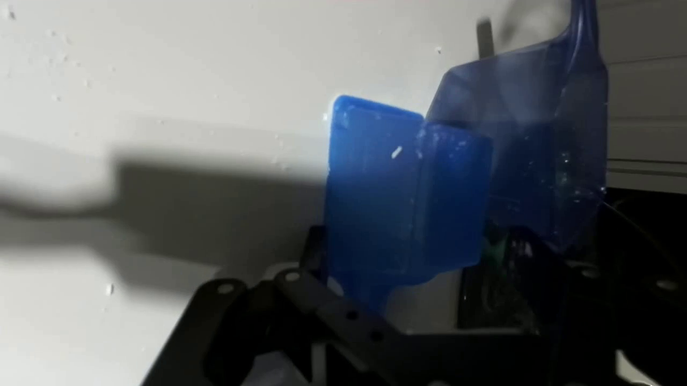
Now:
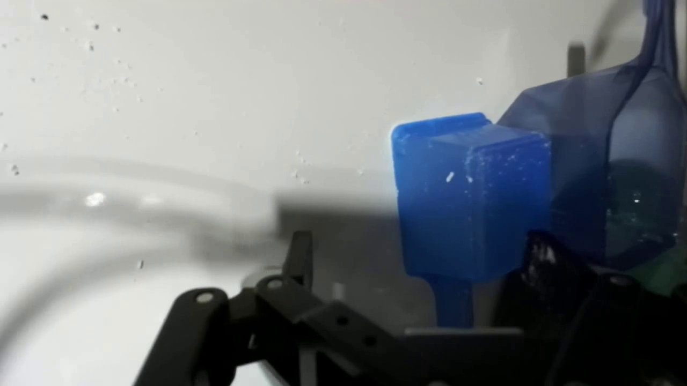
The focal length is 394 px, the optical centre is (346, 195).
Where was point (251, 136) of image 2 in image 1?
[227, 128]
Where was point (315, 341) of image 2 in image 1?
on the gripper
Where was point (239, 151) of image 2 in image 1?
[215, 146]
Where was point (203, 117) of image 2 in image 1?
[169, 109]
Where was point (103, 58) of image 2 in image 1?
[32, 38]
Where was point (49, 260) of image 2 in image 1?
out of view
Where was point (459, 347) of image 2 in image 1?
on the gripper
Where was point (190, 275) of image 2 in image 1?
[174, 298]
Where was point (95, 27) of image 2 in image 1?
out of view
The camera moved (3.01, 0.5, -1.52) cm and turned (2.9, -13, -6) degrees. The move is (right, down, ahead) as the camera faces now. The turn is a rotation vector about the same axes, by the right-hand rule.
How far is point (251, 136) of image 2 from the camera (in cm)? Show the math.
Match in image 1: (227, 128)
Lens distortion: small
Corrected for the turn = (227, 128) rotated by (-2.9, 13, 6) degrees = (326, 144)
Shift in x = 326 - 251 = 75 px
Pixels from centre = 326 - 346 = -20 px
Depth = (focal length * move right - pixels from centre * move ahead) / shift = (394 * 3.01 - (-20) * (-1.52)) / 75 = (1185.94 - 30.4) / 75 = 1155.54 / 75 = 15.4 cm
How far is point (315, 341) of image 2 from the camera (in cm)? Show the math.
Match in image 1: it moves with the camera, so can't triangulate
Depth: about 8.9 cm
